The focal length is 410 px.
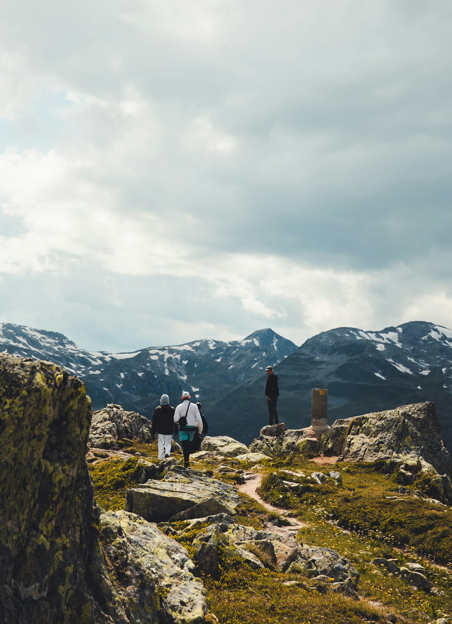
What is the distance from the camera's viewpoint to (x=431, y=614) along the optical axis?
41.2ft

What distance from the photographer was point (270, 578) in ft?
39.6

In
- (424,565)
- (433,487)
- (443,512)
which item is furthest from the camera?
(433,487)

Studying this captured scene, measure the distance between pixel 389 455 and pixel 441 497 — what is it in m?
7.88

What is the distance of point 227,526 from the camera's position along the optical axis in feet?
49.4

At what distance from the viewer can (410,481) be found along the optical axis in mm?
27719

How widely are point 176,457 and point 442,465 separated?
2135 centimetres

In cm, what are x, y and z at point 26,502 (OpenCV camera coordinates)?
(-361, 347, 754)

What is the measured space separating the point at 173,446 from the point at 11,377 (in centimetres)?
3392

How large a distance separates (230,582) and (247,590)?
52 cm

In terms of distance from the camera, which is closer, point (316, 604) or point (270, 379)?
point (316, 604)

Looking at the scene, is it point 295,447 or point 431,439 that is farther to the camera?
point 295,447

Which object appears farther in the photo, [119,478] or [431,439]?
[431,439]

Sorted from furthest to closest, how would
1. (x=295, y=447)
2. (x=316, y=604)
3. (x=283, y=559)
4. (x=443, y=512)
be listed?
(x=295, y=447), (x=443, y=512), (x=283, y=559), (x=316, y=604)

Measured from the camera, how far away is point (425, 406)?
36.4 metres

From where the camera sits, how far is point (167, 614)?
9070 millimetres

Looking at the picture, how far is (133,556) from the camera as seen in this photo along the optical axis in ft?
30.7

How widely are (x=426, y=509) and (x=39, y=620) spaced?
19467 mm

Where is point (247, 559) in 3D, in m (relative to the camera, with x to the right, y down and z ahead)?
(0.64, 7.47, 12.51)

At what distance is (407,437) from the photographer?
33844 mm

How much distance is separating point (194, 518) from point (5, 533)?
10.1 metres

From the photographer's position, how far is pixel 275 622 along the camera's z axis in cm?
1004

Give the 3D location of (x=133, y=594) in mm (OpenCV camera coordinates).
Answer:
(-1911, 5846, 8594)
